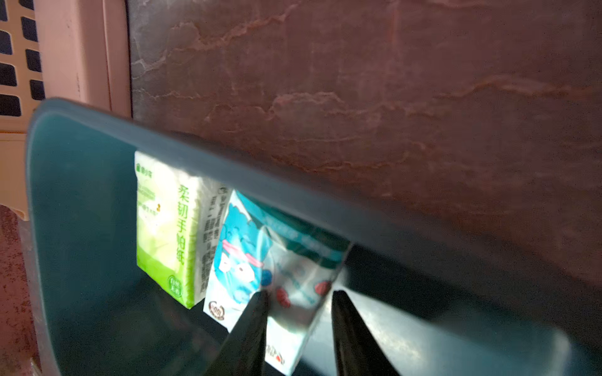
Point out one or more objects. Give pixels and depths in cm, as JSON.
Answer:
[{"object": "light blue pocket tissue packet", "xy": [248, 260], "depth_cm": 9.0}]

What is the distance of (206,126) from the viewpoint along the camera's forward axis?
0.442ft

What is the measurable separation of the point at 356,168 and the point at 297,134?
34 millimetres

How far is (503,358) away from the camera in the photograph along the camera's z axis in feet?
0.257

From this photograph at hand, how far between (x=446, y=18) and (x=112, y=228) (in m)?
0.200

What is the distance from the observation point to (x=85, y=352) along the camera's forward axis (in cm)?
13.1

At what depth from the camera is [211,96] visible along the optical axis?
130 millimetres

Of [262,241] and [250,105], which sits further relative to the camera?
[250,105]

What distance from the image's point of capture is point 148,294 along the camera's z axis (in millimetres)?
164

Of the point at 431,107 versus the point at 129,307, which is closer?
the point at 431,107

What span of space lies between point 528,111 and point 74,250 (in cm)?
22.2

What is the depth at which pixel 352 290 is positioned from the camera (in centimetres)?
10.2

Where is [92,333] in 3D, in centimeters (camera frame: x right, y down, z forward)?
(-13.2, 9.0, 13.6)

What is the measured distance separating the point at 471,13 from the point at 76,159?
18.3 cm

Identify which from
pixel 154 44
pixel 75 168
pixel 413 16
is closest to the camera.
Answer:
pixel 413 16

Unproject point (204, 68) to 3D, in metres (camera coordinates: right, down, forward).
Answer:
(-0.056, -0.066, 0.129)

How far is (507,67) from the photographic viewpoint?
7.1cm

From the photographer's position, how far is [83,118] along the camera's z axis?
0.068 meters
